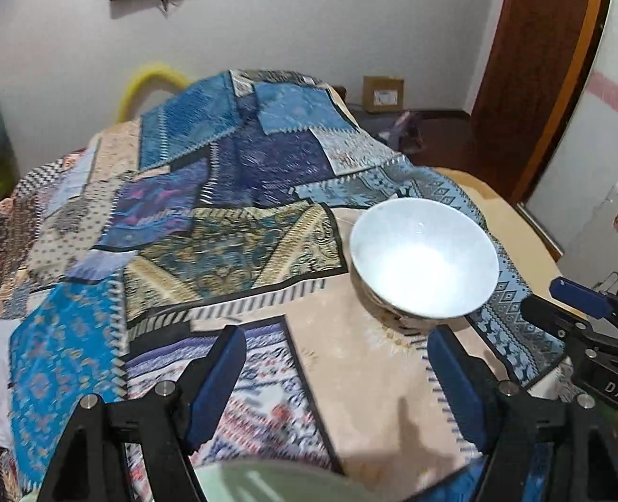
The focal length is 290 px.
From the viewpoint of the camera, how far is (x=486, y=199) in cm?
31.4

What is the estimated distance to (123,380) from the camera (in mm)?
216

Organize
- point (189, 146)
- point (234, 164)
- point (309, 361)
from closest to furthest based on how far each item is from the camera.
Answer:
1. point (309, 361)
2. point (234, 164)
3. point (189, 146)

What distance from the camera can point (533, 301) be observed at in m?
0.139

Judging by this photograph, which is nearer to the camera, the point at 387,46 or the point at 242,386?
the point at 242,386

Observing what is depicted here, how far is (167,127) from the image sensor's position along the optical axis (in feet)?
1.910

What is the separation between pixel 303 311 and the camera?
0.259m

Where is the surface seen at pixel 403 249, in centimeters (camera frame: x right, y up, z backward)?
(10.1, 0.2, -30.1)

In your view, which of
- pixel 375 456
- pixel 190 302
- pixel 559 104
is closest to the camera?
pixel 375 456

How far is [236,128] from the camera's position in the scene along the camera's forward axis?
0.541 meters

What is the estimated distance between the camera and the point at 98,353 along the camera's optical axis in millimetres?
229

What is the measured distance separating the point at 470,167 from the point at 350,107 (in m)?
0.856

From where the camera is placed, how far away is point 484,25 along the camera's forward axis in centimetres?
130.0

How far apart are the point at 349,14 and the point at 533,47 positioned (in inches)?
46.09

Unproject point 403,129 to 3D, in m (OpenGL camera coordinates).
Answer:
(0.455, 0.605, -1.308)

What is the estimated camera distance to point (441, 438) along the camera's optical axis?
17.8 cm

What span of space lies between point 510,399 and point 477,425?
0.012m

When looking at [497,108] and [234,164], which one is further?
[497,108]

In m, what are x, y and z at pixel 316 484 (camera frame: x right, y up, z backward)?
(0.000, -0.151, -0.145)

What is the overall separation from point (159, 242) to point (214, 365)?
277mm

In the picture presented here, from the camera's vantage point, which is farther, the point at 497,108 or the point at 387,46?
the point at 497,108

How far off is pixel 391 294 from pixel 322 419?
136mm

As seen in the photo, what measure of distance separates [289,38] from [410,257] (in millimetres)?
1381
